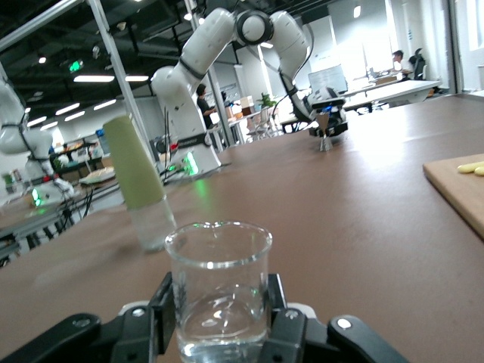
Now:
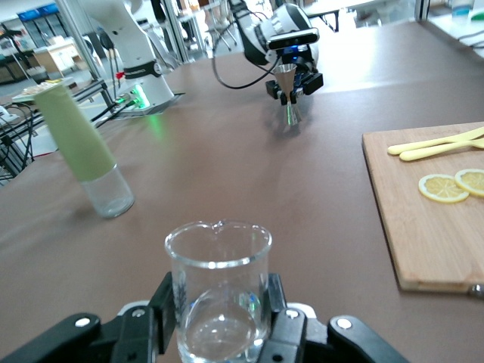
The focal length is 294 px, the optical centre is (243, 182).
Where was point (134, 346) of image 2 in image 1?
on the gripper
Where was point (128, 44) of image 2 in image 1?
[186, 118]
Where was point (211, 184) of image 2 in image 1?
[260, 219]
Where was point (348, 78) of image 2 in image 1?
[392, 136]
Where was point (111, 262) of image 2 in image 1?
[151, 285]
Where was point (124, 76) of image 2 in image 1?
[177, 147]
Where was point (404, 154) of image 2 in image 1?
[481, 169]
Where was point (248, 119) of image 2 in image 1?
[294, 172]
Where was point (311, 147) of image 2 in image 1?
[364, 182]
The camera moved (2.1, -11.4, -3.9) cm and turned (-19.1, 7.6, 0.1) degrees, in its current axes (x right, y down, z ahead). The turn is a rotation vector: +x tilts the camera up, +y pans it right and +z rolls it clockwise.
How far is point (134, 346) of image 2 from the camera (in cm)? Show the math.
Match in image 1: it moves with the camera, so can't triangulate
Depth by eye ~ 8.9 cm
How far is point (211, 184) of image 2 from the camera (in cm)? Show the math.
Match in image 1: (260, 219)
Lens distortion: small
Corrected for the turn = (260, 219) rotated by (19.1, -7.6, -0.1) degrees = (221, 120)
Disparity in y = 120 - 184 = -64 px
Pixels from centre = 120 - 182 = -62 px
Depth = (focal length * move down - pixels from centre * move ahead) / disparity = (294 * (-11.4) - (-62) * (-3.9)) / (-64) = (-3351.6 - 241.8) / (-64) = -3593.4 / (-64) = 56.1 cm
